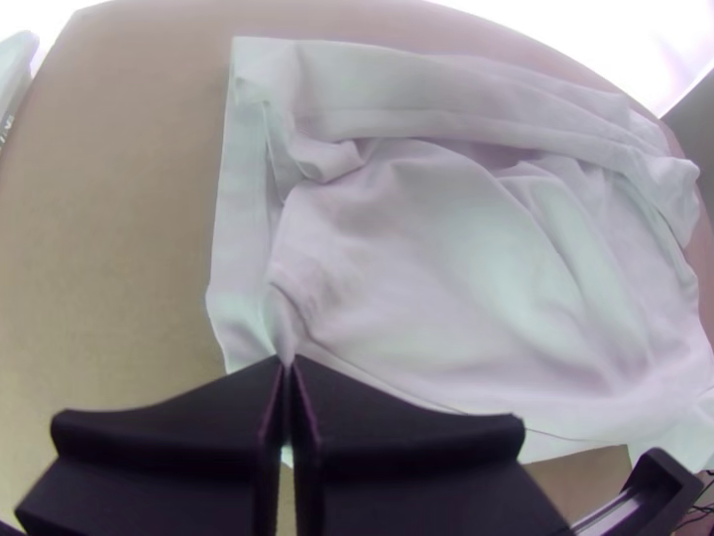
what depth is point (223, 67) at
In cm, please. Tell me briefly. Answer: Roughly 21 centimeters.
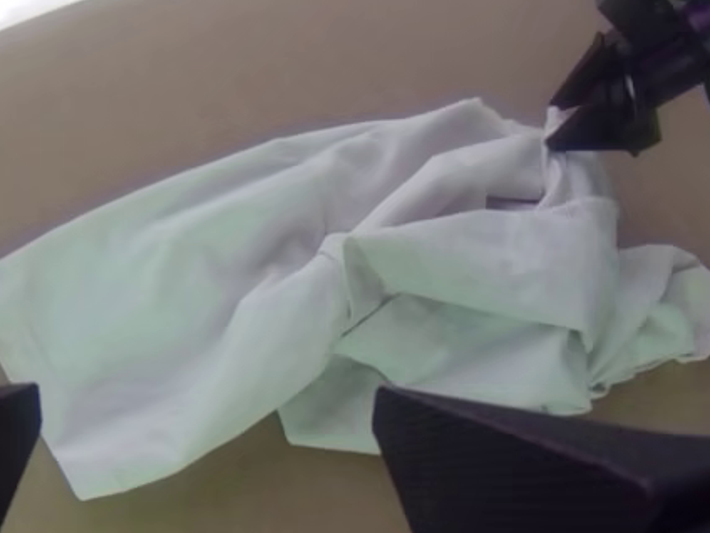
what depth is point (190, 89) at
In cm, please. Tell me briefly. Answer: Roughly 41 centimeters.
